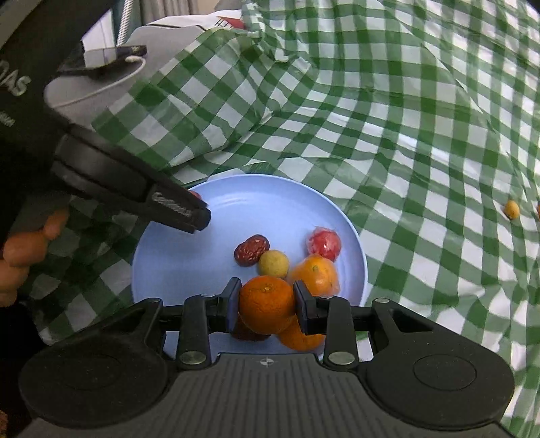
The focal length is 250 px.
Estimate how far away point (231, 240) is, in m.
0.24
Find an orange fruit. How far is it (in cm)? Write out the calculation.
Pixel: (267, 298)
Edges: (266, 275), (266, 334)
Apparent size = 334 - 275 = 59 px
True size ≈ 3.1 cm
Depth = focal length · true size / apparent size = 250 · 3.1 / 59 = 13.1 cm
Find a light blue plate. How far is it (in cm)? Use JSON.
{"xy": [177, 265], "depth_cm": 22.0}
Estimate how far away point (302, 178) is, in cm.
29.7
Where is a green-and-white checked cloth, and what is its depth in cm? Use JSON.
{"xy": [404, 110], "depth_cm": 36.4}
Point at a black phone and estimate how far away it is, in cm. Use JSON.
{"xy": [90, 63], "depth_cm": 20.7}
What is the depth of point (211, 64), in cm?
31.1
